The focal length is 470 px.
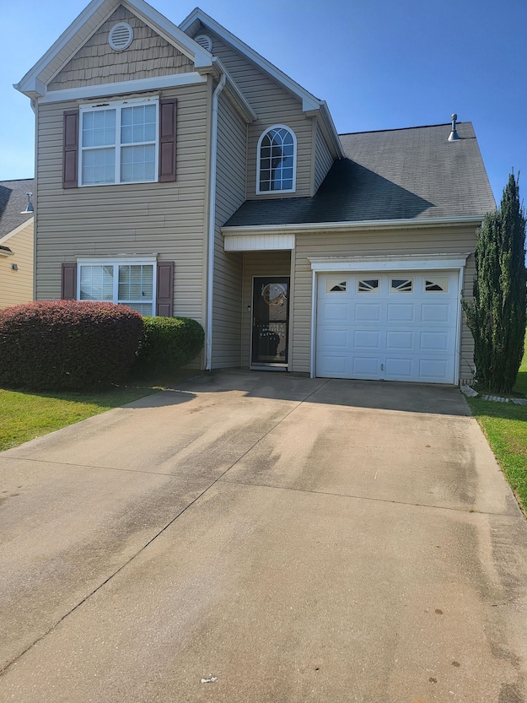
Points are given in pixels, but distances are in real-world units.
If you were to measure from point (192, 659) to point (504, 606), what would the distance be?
1.66 meters

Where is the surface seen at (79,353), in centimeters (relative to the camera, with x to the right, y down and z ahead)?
(-290, 3, 739)

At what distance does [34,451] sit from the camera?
16.2 feet

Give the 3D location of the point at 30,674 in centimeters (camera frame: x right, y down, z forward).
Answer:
(-99, 137, 200)

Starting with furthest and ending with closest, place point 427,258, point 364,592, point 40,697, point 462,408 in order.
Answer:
point 427,258, point 462,408, point 364,592, point 40,697

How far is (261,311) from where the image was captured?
11.9 m

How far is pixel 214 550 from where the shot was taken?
304 cm

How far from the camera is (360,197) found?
35.9ft

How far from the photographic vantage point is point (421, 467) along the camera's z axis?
4.64 metres

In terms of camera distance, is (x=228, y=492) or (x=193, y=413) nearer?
(x=228, y=492)

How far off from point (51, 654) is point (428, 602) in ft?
6.23

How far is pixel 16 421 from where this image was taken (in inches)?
233

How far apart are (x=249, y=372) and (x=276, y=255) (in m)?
3.06

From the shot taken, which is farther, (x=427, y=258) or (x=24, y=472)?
(x=427, y=258)

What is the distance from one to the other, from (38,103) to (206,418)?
9342 millimetres

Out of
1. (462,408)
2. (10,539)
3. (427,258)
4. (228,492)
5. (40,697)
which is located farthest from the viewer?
(427,258)

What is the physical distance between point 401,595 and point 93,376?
244 inches

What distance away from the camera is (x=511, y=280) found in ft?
25.8

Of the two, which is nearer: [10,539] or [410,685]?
[410,685]

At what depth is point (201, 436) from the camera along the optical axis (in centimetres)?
555

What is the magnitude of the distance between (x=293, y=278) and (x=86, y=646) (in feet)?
28.8

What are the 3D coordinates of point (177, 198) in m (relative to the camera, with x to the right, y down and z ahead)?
(-1.87, -3.32, 10.20)

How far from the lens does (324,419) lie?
21.2ft
